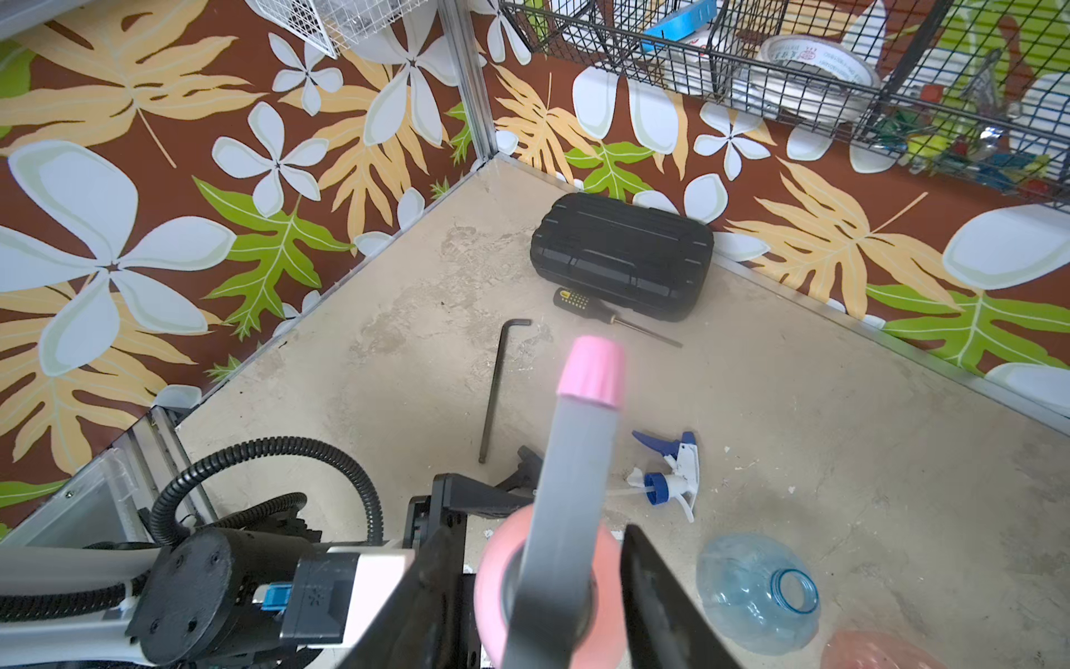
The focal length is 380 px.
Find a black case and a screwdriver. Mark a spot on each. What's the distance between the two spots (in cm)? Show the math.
Black case: pixel (630, 254), depth ≈ 51.8 cm
Screwdriver: pixel (588, 308), depth ≈ 54.3 cm
Gap in the image plane ≈ 8.6 cm
Depth gap = 54.3 − 51.8 = 2.5 cm
Total distance = √(gap in the image plane² + depth gap²) = √(8.6² + 2.5²) = 9.0 cm
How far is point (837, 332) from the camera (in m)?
0.50
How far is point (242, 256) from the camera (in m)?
0.57
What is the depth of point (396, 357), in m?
0.57
